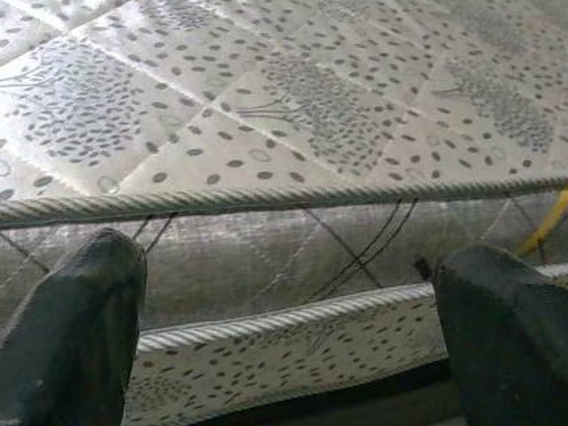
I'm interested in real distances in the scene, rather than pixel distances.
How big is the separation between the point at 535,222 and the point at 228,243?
22.4cm

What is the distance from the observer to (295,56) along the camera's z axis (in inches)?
15.20

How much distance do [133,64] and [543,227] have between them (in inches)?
11.44

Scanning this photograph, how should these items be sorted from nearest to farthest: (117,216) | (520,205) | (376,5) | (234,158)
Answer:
(117,216), (234,158), (520,205), (376,5)

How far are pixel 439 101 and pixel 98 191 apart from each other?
262 millimetres

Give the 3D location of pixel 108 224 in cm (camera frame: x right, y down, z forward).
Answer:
(-8.0, 0.6, 24.1)

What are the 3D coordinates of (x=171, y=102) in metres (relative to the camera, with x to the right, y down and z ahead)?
(-0.065, -0.063, 0.311)

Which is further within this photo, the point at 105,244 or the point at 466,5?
the point at 466,5

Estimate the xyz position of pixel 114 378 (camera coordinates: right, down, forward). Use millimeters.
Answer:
(-26, 25, 80)

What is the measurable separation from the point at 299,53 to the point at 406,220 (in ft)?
0.493

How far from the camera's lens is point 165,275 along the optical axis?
25.5cm

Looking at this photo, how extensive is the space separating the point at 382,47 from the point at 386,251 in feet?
0.631

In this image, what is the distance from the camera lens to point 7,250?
0.221 m

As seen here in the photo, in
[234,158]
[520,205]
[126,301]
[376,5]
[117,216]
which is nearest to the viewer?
[126,301]

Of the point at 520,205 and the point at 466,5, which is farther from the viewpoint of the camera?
the point at 466,5

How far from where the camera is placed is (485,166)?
36.6cm

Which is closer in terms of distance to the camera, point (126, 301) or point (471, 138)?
point (126, 301)

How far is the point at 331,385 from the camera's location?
1.396 ft

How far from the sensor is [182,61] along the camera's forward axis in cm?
34.1

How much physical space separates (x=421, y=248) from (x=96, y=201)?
19.2cm

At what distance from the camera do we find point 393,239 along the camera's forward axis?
31.8 cm

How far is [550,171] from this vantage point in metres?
0.385

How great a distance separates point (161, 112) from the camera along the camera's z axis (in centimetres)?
30.2
